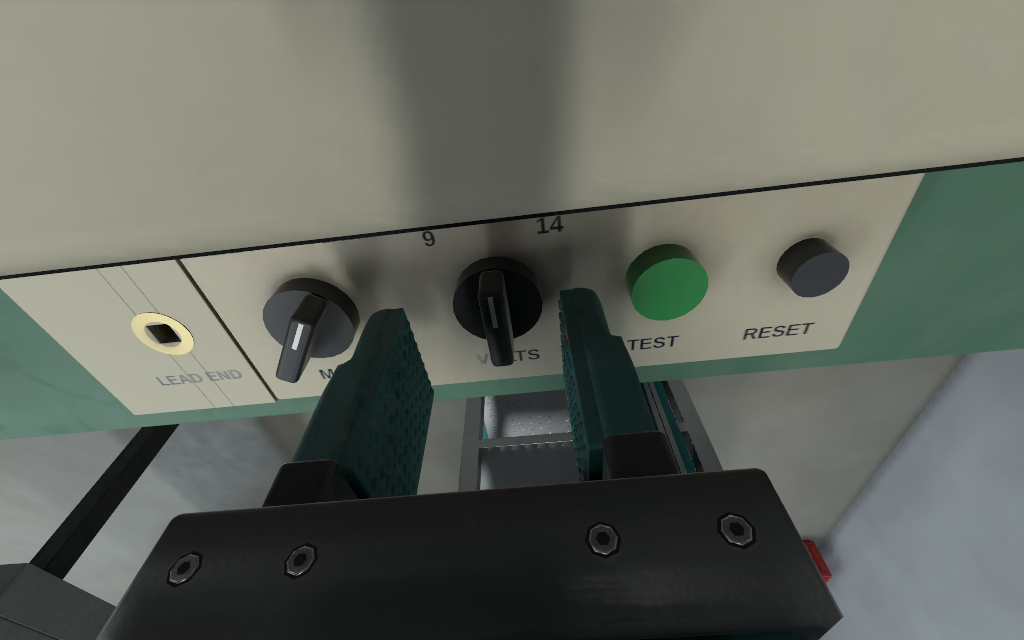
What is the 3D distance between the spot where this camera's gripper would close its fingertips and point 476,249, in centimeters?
3.6

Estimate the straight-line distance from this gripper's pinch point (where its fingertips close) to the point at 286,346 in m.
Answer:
0.069

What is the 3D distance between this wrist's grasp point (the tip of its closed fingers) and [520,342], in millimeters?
42

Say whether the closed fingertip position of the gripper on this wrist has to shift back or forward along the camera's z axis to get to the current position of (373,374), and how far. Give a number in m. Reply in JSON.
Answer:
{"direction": "back", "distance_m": 0.031}

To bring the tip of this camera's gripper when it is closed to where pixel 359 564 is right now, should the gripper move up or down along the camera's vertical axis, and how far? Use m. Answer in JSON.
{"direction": "down", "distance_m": 0.026}

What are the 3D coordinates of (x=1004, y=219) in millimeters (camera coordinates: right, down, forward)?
(232, -47, 197)

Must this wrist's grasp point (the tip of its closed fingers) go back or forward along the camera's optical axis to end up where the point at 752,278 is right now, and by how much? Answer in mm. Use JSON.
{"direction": "forward", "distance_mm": 23}

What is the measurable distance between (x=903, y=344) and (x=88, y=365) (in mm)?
415

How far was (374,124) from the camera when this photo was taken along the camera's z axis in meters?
0.029

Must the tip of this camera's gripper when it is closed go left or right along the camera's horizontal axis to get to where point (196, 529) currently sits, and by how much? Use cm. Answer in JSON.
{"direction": "left", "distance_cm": 4.3}

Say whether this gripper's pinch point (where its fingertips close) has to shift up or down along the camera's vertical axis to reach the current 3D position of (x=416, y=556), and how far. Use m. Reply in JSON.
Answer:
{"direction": "down", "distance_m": 0.025}

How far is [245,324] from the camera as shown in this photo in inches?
6.46

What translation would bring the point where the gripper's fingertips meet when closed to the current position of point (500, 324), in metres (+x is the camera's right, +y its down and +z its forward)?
(0.003, -0.007, 0.004)

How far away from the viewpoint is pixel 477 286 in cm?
14.3

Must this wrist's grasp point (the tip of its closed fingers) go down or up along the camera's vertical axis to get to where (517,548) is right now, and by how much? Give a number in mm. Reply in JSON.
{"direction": "down", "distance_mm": 23}

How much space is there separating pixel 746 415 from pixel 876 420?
485mm

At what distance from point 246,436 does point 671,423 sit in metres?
1.462

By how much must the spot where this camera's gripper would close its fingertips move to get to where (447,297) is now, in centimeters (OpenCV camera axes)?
(-1.8, -1.7, 2.6)

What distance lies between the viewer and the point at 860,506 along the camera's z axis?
182.7cm

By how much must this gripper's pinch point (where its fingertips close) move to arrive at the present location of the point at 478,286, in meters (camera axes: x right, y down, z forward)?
(-0.005, -0.020, 0.013)
